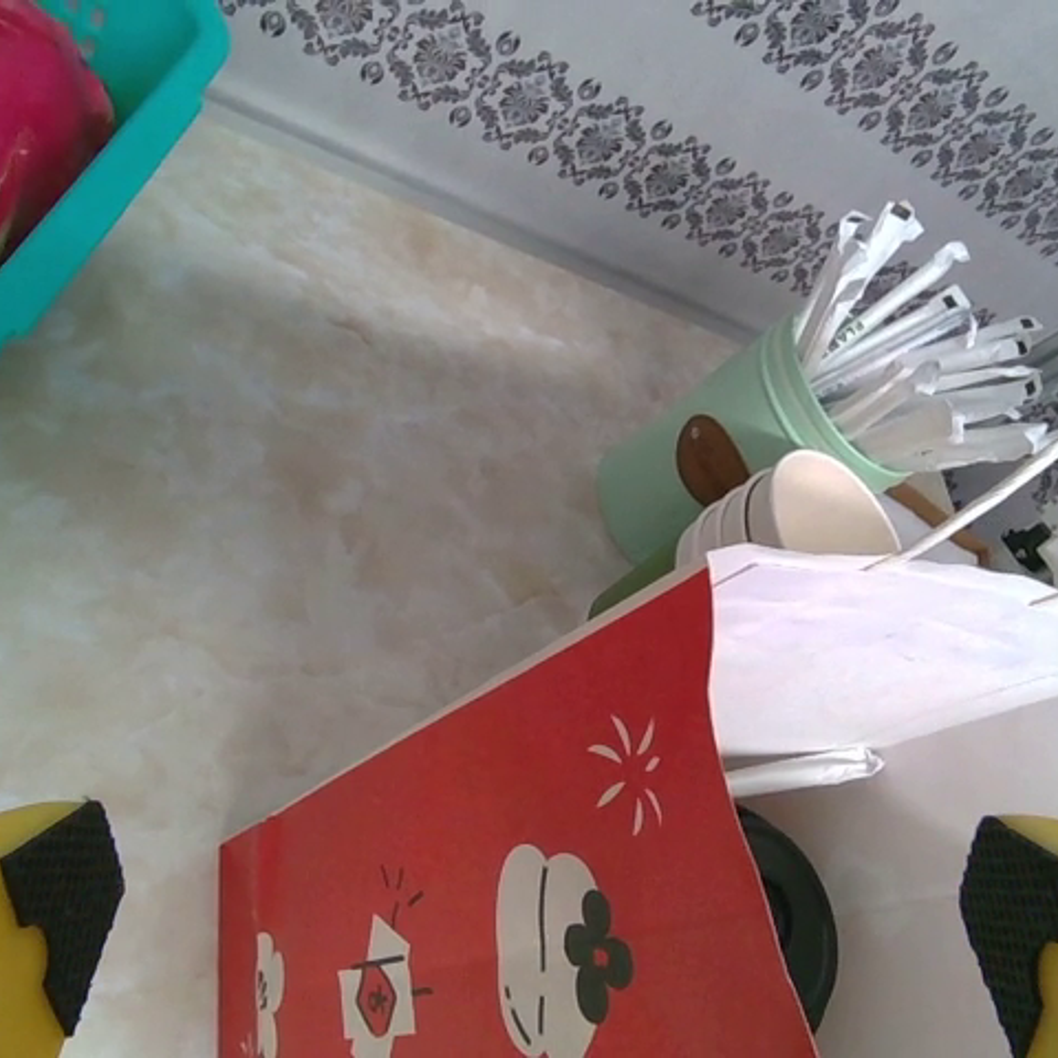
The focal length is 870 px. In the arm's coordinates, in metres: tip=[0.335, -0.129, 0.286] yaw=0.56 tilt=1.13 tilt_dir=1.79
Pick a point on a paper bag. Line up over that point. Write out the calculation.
Paper bag: at (508, 847)
Spot straight below the gripper: (57, 994)
Gap right in the image ≈ 0.047 m
Gap up in the image ≈ 0.021 m
Image right, in the arm's axes = (cos(yaw), sin(yaw)) = (cos(0.56), sin(0.56)) = (0.847, 0.531)
Image up, in the arm's axes = (-sin(yaw), cos(yaw)) = (-0.531, 0.847)
Move = gap right * image right + gap up * image up = 0.047 * (0.847, 0.531) + 0.021 * (-0.531, 0.847) = (0.029, 0.043) m
Target = tip + move = (0.335, -0.129) + (0.029, 0.043) = (0.364, -0.086) m
Length of the move = sqrt(0.029^2 + 0.043^2) = 0.052 m
Lined up to begin with (within 0.02 m)? 0.052 >= 0.02, so no
